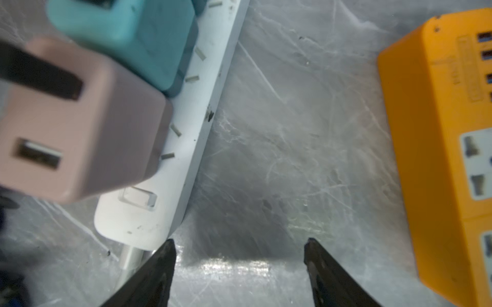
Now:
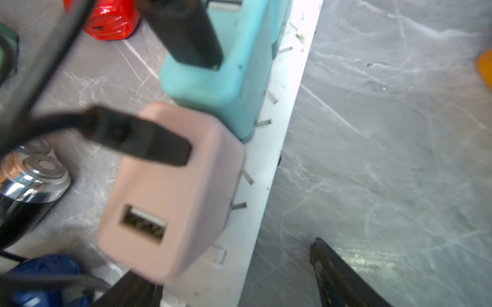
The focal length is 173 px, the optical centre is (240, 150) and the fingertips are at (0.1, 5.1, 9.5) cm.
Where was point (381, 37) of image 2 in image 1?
[317, 14]
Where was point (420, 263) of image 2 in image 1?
[299, 204]
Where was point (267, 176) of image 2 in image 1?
[194, 129]
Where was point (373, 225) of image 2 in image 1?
[273, 174]
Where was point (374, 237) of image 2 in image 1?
[272, 183]
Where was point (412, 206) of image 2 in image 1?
[304, 162]
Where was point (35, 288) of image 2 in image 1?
out of view
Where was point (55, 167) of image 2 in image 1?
out of view
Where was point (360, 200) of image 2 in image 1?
[268, 154]
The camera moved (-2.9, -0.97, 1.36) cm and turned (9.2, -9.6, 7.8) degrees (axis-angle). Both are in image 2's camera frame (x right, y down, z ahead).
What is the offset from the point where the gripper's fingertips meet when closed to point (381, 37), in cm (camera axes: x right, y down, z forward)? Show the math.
Same point in image 1: (317, 14)
Lens distortion: small
Corrected for the turn = (317, 14) rotated by (-9.2, 9.6, -7.8) degrees = (326, 35)
Shift in x = 326 - 381 = -55 px
Pixels from centre = 326 - 240 = 86 px
Depth = (focal length * move right - pixels from centre * move ahead) / shift = (173 * (-2.9) - 86 * 1.36) / (-55) = (-501.7 - 116.96) / (-55) = -618.66 / (-55) = 11.2 cm
Right of the camera ≈ 9.2 cm
Down from the camera ≈ -6.8 cm
Offset = (right, down, depth) - fingertips = (9.2, -6.8, 11.2) - (0.1, 5.1, 9.5) = (9.1, -11.9, 1.7) cm
Would the fingertips close on that exact spot? no
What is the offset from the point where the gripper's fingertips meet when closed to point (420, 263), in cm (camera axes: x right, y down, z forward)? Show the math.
Same point in image 1: (299, 204)
Lens distortion: small
Corrected for the turn = (299, 204) rotated by (-9.2, 9.6, -7.8) degrees = (349, 230)
Shift in x = 349 - 420 = -71 px
Pixels from centre = 349 - 240 = 109 px
Depth = (focal length * move right - pixels from centre * move ahead) / shift = (173 * (-2.9) - 109 * 1.36) / (-71) = (-501.7 - 148.24) / (-71) = -649.94 / (-71) = 9.2 cm
Right of the camera ≈ 9.7 cm
Down from the camera ≈ 5.6 cm
Offset = (right, down, depth) - fingertips = (9.7, 5.6, 9.2) - (0.1, 5.1, 9.5) = (9.6, 0.5, -0.3) cm
Would the fingertips close on that exact spot? no
